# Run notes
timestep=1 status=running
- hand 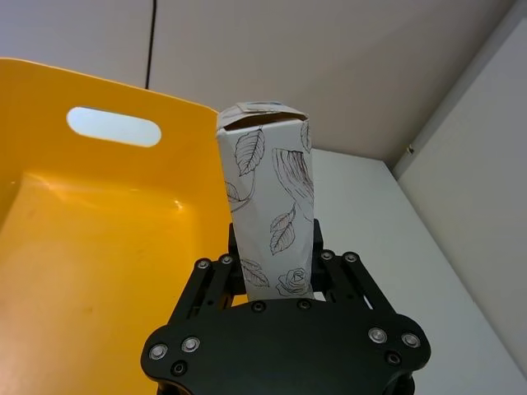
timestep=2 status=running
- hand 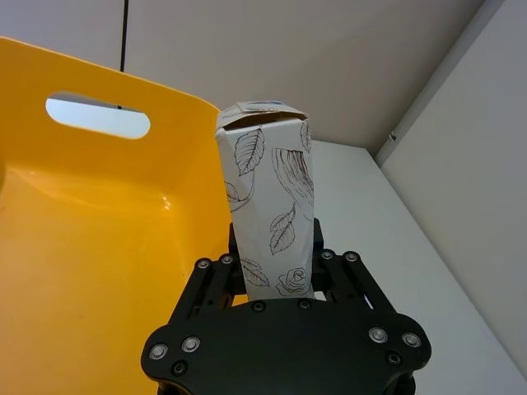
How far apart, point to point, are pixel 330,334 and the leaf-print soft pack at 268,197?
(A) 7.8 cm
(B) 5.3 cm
(B)
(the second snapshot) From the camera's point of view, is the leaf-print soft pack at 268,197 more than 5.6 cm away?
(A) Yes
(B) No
(A)
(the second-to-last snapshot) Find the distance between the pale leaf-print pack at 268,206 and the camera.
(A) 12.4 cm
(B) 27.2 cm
(A)
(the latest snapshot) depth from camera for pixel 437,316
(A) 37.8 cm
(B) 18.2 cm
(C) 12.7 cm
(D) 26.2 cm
(A)
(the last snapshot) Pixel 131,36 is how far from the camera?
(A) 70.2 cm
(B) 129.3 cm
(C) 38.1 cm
(C)
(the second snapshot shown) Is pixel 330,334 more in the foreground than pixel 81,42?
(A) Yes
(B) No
(A)
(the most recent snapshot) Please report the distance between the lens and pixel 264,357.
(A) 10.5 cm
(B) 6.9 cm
(A)
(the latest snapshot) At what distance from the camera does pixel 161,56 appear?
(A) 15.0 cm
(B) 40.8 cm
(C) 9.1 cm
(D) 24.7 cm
(B)
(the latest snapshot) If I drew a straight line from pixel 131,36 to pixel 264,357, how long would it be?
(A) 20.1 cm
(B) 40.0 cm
(B)
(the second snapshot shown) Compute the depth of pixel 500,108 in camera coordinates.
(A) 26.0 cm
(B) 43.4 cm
(B)
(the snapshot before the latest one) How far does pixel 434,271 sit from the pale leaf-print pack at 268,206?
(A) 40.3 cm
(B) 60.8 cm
(A)
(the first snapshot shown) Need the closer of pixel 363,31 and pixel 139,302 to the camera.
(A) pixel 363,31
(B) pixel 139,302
(B)
